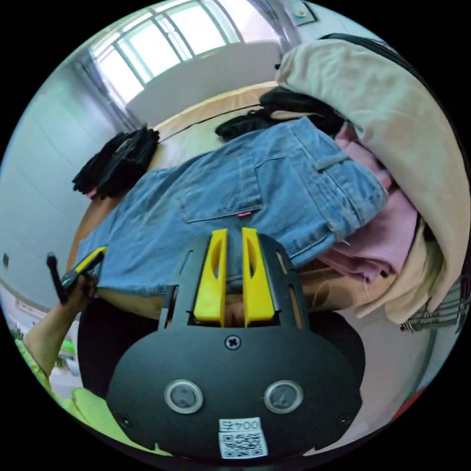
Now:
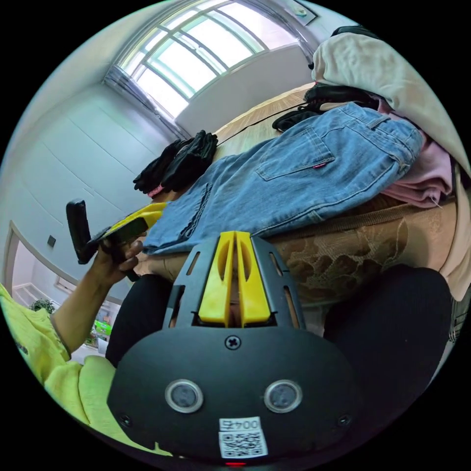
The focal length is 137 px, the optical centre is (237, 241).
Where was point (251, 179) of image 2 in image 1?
[172, 212]
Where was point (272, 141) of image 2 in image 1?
[204, 157]
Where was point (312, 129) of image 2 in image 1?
[248, 150]
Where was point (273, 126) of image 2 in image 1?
[216, 132]
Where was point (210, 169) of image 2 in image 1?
[141, 182]
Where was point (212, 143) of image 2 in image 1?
[152, 142]
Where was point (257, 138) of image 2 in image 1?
[197, 144]
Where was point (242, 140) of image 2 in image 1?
[182, 142]
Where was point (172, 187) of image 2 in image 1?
[108, 193]
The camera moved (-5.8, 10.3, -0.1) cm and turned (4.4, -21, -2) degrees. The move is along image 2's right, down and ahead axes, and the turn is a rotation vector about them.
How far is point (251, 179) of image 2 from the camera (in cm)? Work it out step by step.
Same point in image 1: (172, 212)
Lens distortion: too large to triangulate
Estimated depth ≈ 29.5 cm
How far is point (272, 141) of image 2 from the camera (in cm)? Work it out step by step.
Same point in image 1: (204, 157)
Lens distortion: too large to triangulate
Estimated depth ≈ 32.4 cm
